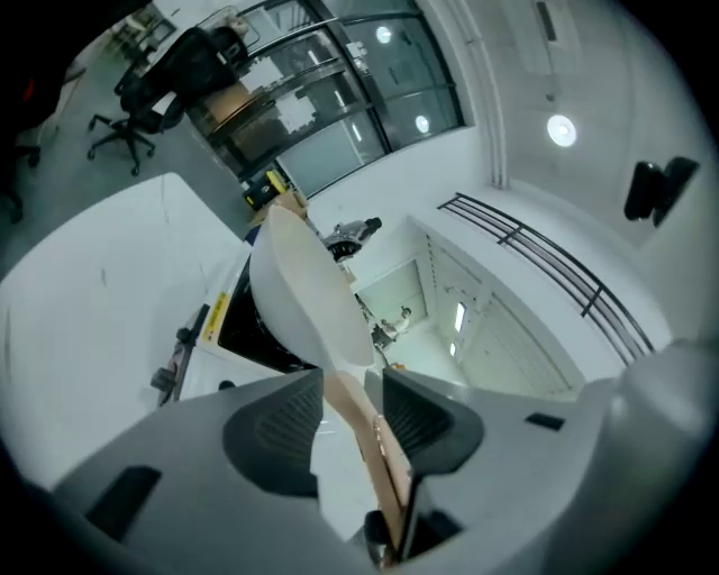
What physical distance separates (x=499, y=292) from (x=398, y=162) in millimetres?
2499

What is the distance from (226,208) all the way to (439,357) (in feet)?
22.640

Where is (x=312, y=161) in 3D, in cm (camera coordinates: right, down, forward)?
(-72.1, -202.3, 231.4)

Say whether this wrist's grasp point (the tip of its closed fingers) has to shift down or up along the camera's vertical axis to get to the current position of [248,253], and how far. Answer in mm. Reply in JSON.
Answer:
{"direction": "up", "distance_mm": 118}

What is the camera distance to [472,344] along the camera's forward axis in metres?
3.690

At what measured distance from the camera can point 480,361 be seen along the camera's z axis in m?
3.600

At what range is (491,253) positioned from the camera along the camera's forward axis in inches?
72.65

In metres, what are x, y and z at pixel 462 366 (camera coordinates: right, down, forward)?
(3.589, 2.757, 4.974)

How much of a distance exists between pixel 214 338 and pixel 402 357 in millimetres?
6718

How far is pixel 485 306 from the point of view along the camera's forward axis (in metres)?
2.402

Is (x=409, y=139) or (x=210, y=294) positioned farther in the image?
(x=409, y=139)

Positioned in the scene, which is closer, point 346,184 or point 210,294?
point 210,294

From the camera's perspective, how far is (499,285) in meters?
1.678

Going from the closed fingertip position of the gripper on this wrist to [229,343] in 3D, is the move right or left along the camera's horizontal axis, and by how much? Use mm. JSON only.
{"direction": "left", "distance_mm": 161}

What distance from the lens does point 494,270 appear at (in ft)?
5.613

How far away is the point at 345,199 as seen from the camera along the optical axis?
260.9 centimetres

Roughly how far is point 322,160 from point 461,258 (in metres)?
2.662

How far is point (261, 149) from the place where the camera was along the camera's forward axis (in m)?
1.954

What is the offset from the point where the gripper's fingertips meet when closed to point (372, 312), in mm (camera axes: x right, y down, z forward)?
(415, 705, 4748)

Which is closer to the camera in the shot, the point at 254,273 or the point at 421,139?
the point at 254,273

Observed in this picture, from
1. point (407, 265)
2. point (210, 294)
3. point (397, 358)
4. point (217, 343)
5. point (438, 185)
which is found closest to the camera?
point (217, 343)

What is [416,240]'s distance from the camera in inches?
138.56

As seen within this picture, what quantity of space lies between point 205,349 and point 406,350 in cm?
677.3

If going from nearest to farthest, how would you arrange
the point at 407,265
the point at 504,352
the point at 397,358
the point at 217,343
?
the point at 217,343 → the point at 504,352 → the point at 407,265 → the point at 397,358

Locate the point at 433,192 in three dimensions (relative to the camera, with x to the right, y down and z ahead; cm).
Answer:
(145.3, -182.2, 287.3)

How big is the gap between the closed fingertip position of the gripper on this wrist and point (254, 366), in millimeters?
164

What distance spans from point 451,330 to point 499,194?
398.6 cm
